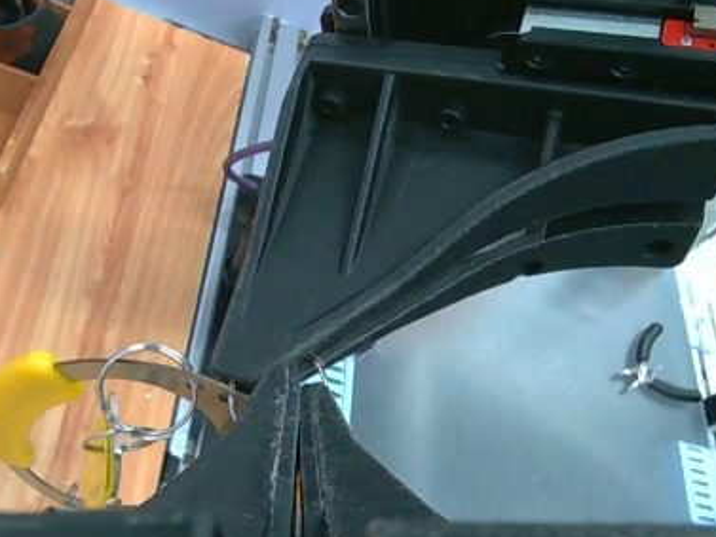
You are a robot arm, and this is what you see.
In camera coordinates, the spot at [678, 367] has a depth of 76.7 cm.
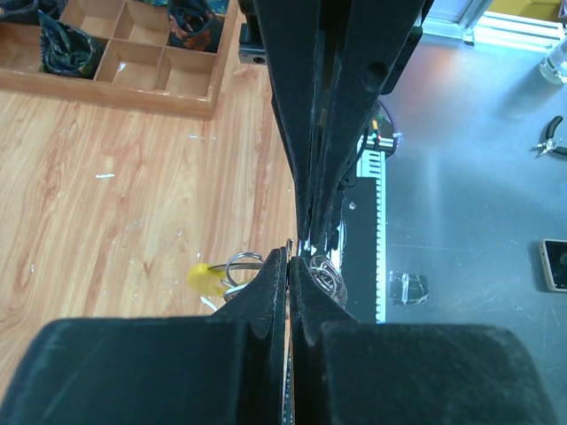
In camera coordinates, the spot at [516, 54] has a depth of 68.3 cm.
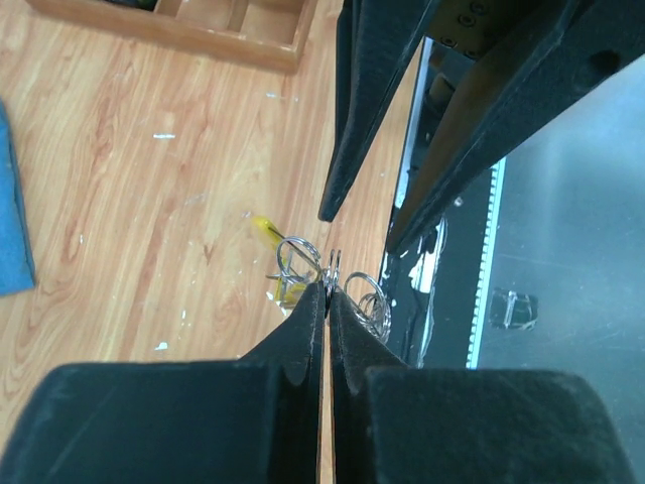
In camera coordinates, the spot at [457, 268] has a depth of 47.5 cm.
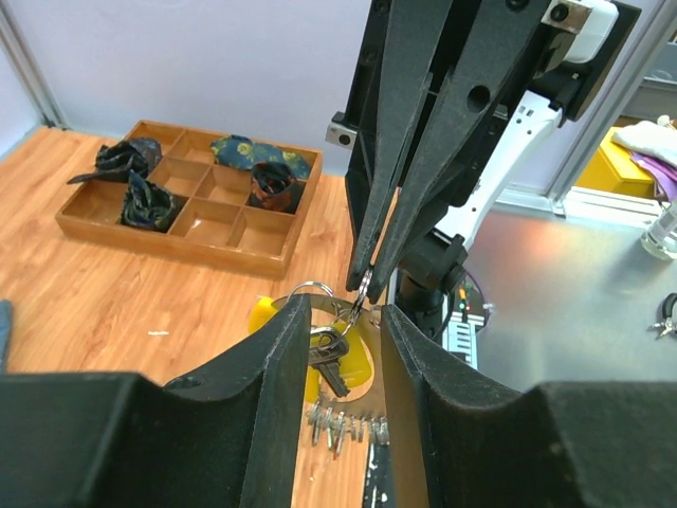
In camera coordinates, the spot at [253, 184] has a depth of 64.0 cm.
